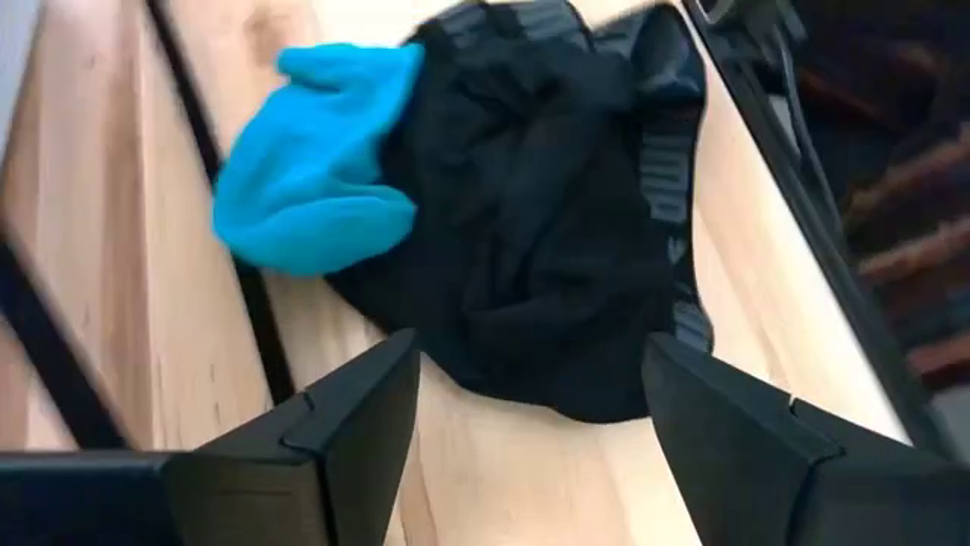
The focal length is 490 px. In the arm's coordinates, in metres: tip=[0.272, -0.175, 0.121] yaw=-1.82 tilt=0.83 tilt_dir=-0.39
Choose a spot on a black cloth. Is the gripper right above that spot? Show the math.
Black cloth: pixel (537, 273)
Where the gripper would land: (476, 438)
Error right in the picture ~ 0.017 m
Error up in the picture ~ 0.053 m
Picture right, in the arm's axes = (cos(yaw), sin(yaw)) = (cos(-1.82), sin(-1.82)) = (-0.247, -0.969)
Picture up, in the arm's axes = (-sin(yaw), cos(yaw)) = (0.969, -0.247)
Move = error right * picture right + error up * picture up = 0.017 * (-0.247, -0.969) + 0.053 * (0.969, -0.247) = (0.047, -0.030) m
New position = tip + move = (0.272, -0.175) + (0.047, -0.030) = (0.319, -0.205) m
Length of the move = sqrt(0.047**2 + (-0.030)**2) = 0.056 m
Lined up (within 0.02 m)? 0.056 >= 0.02, so no
